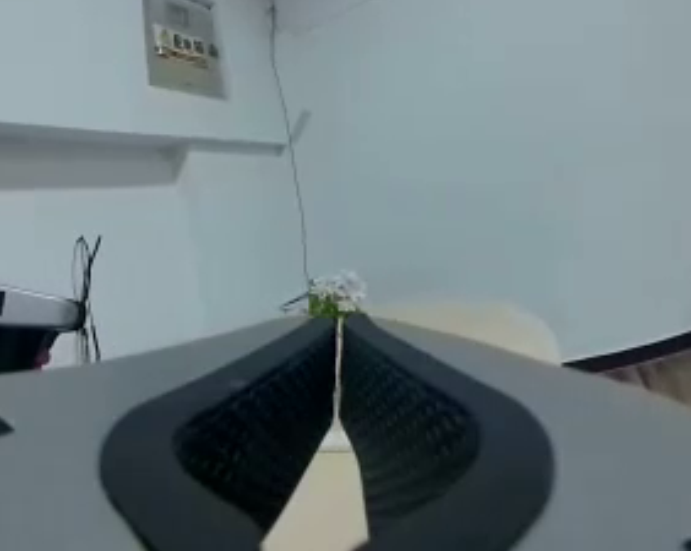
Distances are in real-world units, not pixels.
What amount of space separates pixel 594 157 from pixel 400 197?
94.6cm

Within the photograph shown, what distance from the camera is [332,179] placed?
78.46 inches

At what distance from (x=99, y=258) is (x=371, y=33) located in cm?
165.6

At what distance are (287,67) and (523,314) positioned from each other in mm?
1856

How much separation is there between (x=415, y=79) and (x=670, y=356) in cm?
183.7

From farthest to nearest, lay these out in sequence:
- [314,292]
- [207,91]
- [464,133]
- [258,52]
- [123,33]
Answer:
[258,52] → [464,133] → [207,91] → [123,33] → [314,292]

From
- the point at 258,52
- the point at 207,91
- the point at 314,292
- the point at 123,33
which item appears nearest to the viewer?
the point at 314,292

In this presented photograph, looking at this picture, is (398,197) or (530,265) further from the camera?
(398,197)

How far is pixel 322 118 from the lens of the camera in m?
1.916

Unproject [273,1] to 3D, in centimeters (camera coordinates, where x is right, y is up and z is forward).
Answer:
(-47.2, 164.3, 182.3)

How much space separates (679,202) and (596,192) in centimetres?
39.2

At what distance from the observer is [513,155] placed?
5.132ft

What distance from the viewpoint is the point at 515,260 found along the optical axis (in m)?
1.703

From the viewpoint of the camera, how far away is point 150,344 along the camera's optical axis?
1.354 meters

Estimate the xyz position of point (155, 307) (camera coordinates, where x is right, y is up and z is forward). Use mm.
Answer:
(-707, -151, 1377)

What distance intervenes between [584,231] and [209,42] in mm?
2001

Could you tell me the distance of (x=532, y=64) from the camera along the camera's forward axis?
139.4 centimetres

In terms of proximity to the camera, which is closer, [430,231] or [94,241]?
[94,241]

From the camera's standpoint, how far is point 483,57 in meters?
1.473

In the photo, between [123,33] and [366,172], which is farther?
[366,172]

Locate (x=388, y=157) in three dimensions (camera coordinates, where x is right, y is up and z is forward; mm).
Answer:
(222, 588, 1823)

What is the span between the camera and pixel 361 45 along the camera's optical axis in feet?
5.571

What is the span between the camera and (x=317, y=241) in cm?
213.3
